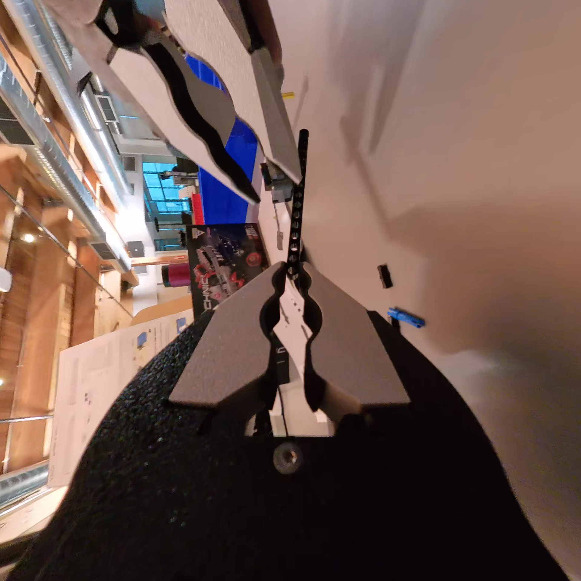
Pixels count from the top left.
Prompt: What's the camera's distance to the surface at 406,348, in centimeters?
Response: Close to 8.0 cm.

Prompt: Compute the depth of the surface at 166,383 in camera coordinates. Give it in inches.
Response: It's about 2.7 in away.

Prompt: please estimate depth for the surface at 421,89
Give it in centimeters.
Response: Around 12.3 cm.

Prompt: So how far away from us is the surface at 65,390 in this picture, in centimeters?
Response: Somewhere near 55.7 cm.

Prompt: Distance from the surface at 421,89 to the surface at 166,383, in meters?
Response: I'd say 0.172 m.

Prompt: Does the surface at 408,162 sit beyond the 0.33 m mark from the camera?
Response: no

